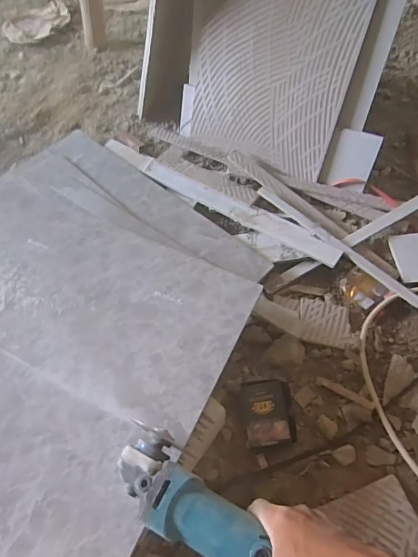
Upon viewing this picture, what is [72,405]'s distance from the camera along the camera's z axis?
1.804 feet

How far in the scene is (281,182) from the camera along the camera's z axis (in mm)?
872

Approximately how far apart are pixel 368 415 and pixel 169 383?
0.315 metres

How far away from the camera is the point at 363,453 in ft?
2.017

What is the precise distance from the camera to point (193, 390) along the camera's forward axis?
0.550 meters

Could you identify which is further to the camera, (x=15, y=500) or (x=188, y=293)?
(x=188, y=293)

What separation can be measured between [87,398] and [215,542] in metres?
0.244

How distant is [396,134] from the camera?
97.9 cm

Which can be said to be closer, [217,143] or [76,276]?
[76,276]

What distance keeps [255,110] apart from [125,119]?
1.151ft

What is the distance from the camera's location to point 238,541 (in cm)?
40.5

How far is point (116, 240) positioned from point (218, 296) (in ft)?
0.648

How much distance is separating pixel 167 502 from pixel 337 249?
20.89 inches

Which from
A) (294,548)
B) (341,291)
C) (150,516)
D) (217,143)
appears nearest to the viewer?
(294,548)

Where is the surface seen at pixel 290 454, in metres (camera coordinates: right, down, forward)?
(0.120, 0.258, 0.610)

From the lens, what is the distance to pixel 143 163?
3.025ft

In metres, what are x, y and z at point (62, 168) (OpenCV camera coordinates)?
(-0.320, -0.240, 0.908)

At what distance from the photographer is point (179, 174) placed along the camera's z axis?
0.892m

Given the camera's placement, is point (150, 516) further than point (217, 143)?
No

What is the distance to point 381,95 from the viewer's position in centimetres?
105.8

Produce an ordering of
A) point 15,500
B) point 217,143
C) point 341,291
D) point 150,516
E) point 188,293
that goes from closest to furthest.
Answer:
point 150,516 < point 15,500 < point 188,293 < point 341,291 < point 217,143

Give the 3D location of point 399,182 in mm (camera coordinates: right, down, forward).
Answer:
(417, -209, 909)

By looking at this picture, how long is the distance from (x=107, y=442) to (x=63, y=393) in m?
0.090
